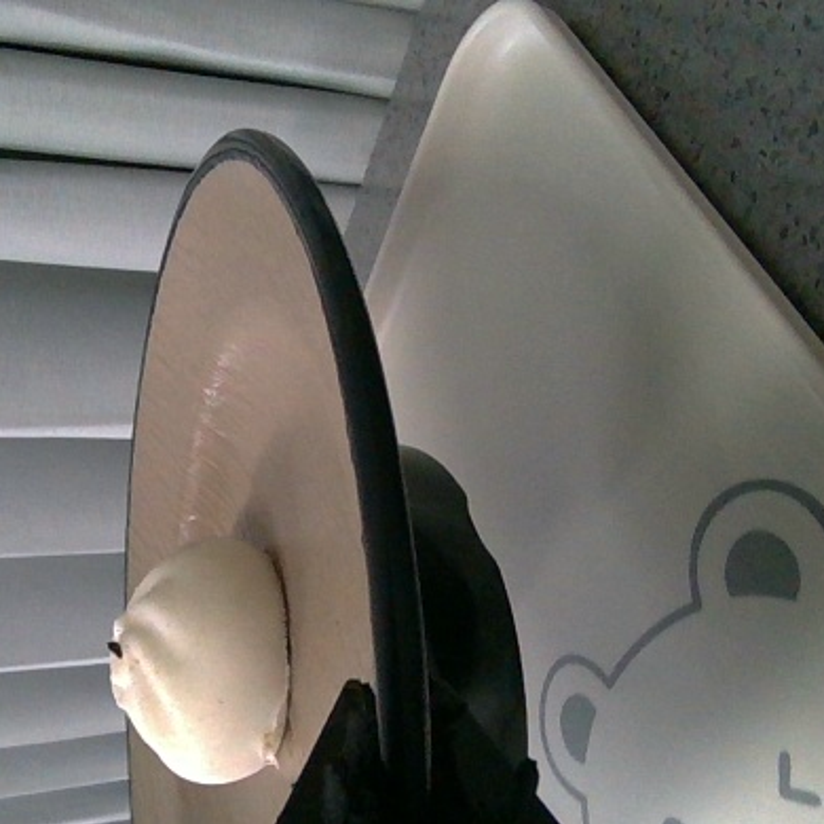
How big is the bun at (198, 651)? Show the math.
Actual size ≈ 5.3 cm
Endpoints: (193, 543), (206, 785)
Size in pixels = sqrt((206 - 193)^2 + (785 - 543)^2) = 242 px
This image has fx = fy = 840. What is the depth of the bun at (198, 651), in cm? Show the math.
Depth = focal length * actual size / size in pixels = 840 * 5.3 / 242 = 18.4 cm
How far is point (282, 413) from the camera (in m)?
0.175
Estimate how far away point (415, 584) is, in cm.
8.2
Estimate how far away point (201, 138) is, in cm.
30.9
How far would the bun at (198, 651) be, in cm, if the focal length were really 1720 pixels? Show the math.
Depth = focal length * actual size / size in pixels = 1720 * 5.3 / 242 = 37.7 cm
